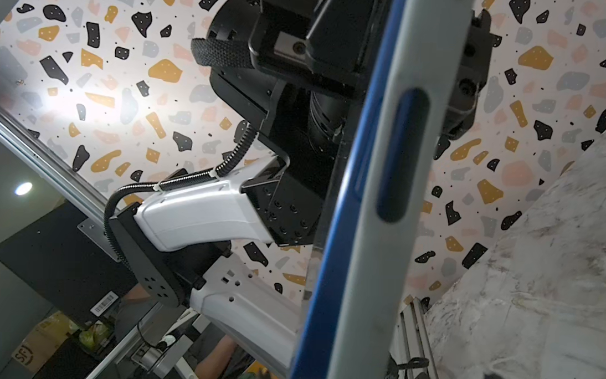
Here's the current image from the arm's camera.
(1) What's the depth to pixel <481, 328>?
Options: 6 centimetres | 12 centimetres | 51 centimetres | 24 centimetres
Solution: 51 centimetres
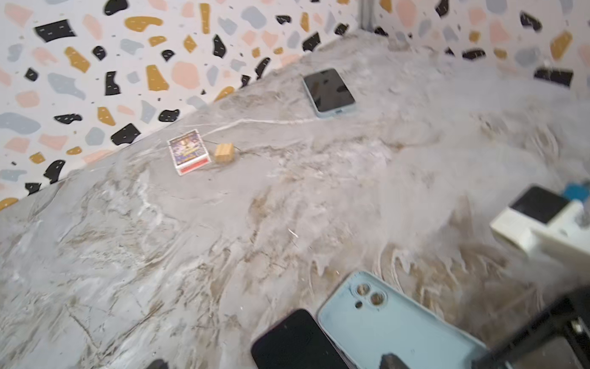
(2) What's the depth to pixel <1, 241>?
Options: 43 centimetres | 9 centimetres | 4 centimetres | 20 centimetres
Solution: 43 centimetres
